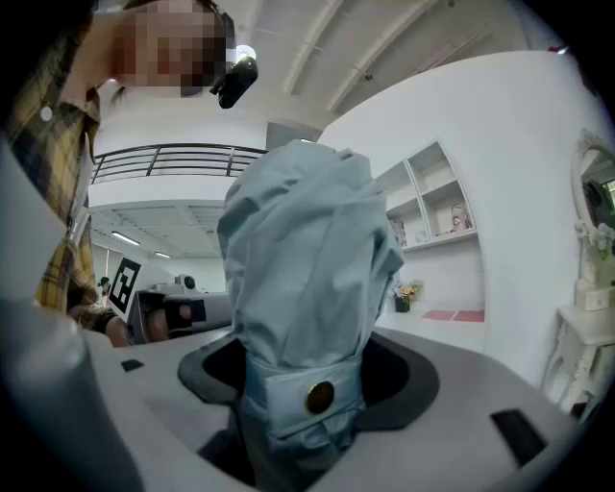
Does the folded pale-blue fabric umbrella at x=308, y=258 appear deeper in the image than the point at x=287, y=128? No
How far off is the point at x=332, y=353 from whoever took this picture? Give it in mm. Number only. 64
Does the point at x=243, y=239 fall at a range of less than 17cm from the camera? Yes
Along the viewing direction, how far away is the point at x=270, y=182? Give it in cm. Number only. 6.9
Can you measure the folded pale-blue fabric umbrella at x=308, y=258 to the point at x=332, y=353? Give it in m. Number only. 0.049
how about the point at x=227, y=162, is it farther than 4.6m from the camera No
